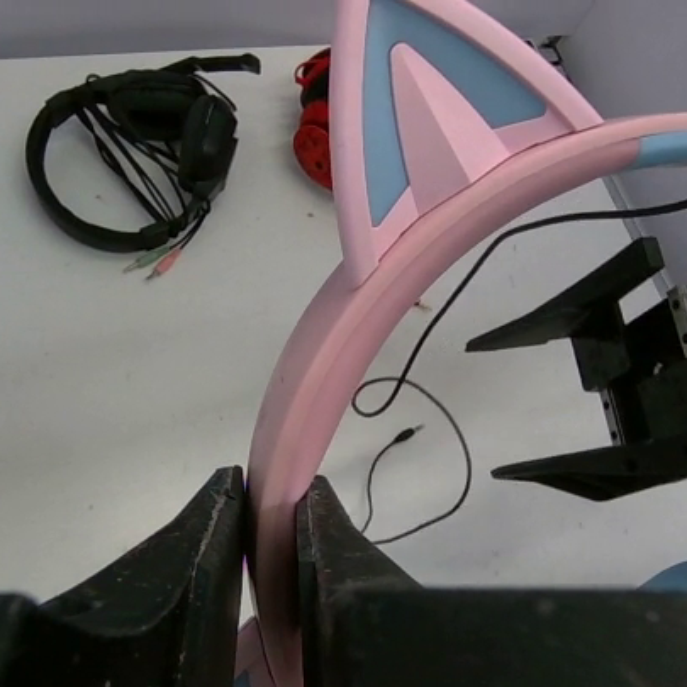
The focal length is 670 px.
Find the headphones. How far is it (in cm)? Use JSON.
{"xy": [146, 111], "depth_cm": 60.4}
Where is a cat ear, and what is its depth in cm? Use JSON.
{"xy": [440, 94], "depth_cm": 12.2}
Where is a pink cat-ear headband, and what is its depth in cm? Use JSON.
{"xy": [458, 131], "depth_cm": 12.3}
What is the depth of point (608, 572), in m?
0.64
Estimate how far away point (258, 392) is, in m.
0.60
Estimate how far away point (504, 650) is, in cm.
3.3
